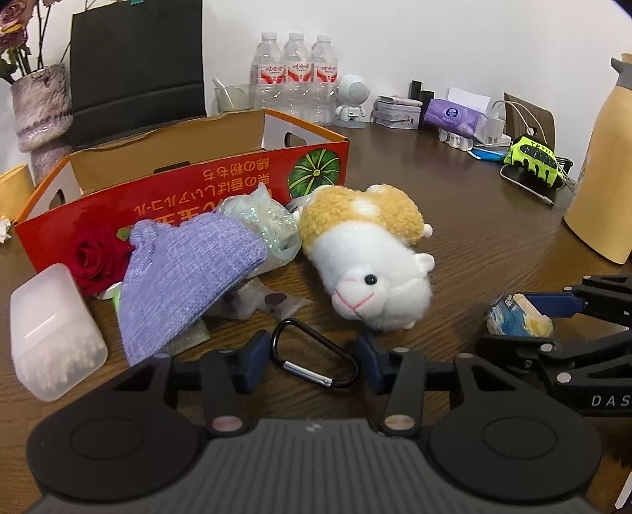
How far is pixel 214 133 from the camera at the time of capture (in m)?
0.405

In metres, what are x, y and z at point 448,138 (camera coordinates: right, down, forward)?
(0.318, -0.300, 0.601)

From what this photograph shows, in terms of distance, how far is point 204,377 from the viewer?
0.264ft

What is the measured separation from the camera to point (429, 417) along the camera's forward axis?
13.5 cm

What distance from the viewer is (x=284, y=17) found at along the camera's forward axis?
481mm

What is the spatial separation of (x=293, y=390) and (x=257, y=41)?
0.665 metres

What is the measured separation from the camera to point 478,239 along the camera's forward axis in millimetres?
281

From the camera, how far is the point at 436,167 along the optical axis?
1.502 feet

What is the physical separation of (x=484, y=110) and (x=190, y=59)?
2.058ft

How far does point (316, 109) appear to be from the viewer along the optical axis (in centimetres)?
62.3

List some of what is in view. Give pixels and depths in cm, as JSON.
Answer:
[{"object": "carabiner", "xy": [314, 358], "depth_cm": 16.5}]

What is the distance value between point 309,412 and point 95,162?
0.434 m

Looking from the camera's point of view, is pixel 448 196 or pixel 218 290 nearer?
pixel 218 290

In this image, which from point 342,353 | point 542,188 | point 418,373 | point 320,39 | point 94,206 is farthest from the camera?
point 320,39

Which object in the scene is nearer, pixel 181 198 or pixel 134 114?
pixel 181 198

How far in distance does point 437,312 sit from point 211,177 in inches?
8.10

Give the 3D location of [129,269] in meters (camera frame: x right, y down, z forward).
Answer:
(-0.132, 0.003, 0.182)

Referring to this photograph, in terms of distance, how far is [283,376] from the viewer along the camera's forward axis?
0.511ft
